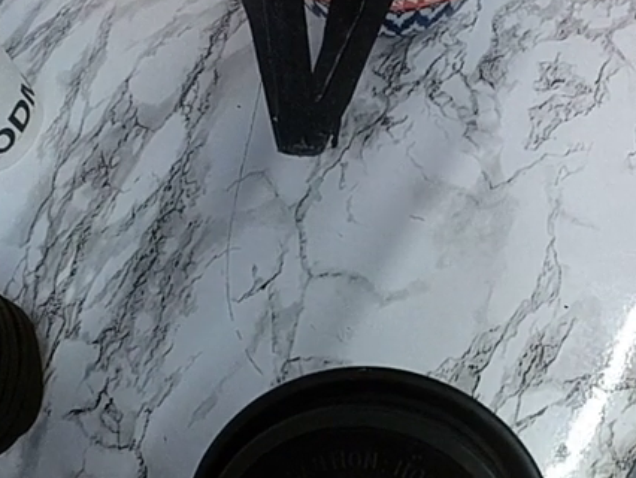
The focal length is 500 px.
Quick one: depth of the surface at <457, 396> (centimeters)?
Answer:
About 10.0 cm
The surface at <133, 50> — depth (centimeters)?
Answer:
About 31.8 cm
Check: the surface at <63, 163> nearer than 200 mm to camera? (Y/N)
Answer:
N
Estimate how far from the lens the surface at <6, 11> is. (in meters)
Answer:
About 0.377 m
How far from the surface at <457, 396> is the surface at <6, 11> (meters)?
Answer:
About 0.489 m
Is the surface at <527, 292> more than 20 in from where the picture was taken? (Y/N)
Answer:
N
